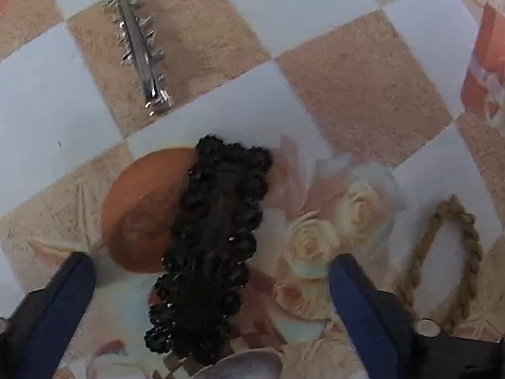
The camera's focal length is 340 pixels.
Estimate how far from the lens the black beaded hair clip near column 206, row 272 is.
About 11.2 centimetres from the camera.
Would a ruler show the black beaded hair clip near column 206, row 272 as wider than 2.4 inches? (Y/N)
N.
